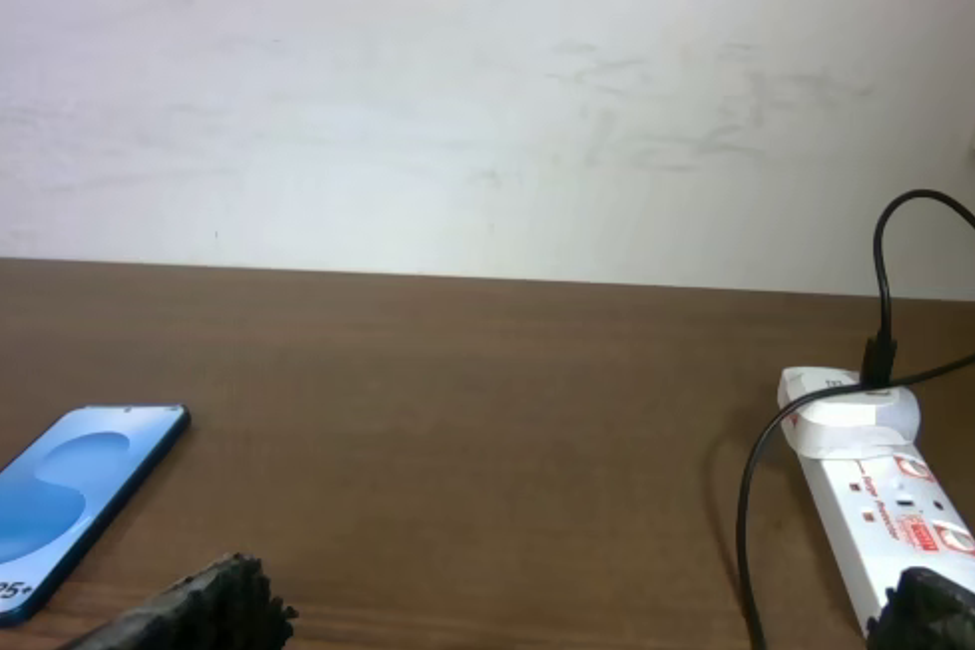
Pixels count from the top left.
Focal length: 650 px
Suppose the image were accidentally flipped top-to-bottom. On which side of centre would the white adapter then be, right or left? -> right
Which image direction, left or right, takes a centred tool away from the white adapter? -> left
